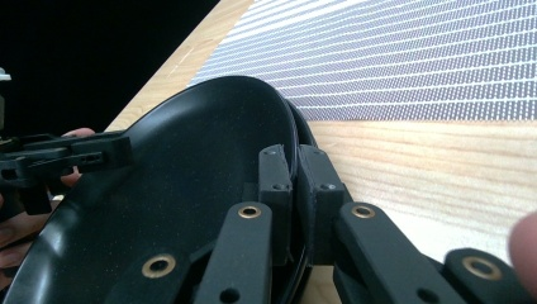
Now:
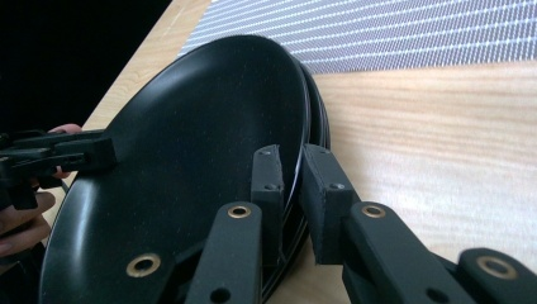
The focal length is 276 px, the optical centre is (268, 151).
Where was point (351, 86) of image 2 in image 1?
[351, 136]
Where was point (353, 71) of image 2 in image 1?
[354, 120]
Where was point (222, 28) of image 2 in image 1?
[226, 69]
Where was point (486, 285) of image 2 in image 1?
on the gripper
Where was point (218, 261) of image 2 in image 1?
on the gripper
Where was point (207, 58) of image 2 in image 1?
[205, 100]
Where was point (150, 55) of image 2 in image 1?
[155, 91]
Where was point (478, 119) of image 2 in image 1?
[489, 182]
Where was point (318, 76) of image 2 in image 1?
[317, 123]
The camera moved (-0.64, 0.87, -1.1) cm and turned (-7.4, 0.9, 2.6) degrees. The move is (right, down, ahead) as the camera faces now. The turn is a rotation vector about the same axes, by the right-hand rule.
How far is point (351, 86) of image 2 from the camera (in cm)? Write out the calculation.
Same point in image 1: (351, 136)
Lens distortion: small
With the camera's turn undone = (351, 136) rotated by (7.4, -0.9, -2.6) degrees = (346, 96)
Shift in y = 96 − 86 = 10 px
Pixels from centre = 96 − 151 = -55 px
Depth = (focal length × move down − pixels from centre × move ahead) / shift = (276 × 0.87 − (-55) × (-1.1)) / 10 = (240.12 − 60.5) / 10 = 179.62 / 10 = 18.0 cm
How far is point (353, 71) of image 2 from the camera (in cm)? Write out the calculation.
Same point in image 1: (354, 120)
Lens distortion: small
With the camera's turn undone = (354, 120) rotated by (7.4, -0.9, -2.6) degrees = (349, 80)
Shift in y = 80 − 71 = 9 px, too small to triangulate
Estimated depth ≈ 18.8 cm
